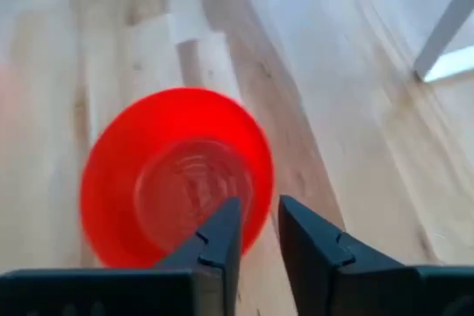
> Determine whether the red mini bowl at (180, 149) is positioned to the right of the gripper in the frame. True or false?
False
